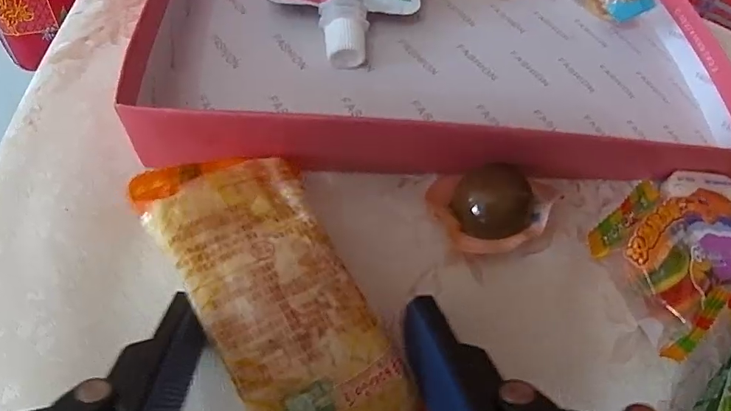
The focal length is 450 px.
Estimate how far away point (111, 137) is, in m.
0.154
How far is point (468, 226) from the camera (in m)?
0.129
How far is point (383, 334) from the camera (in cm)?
10.5
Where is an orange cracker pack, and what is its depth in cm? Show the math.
Pixel: (276, 311)
Opposite edges: (215, 347), (355, 282)
Size in pixels = √((355 − 215)² + (347 − 282)²) = 154 px
Actual size ≈ 3.8 cm
Distance from the camera = focal length × actual size / size in pixels = 450 × 3.8 / 154 = 11.1 cm
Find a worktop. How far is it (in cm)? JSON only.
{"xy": [62, 274], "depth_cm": 12.6}
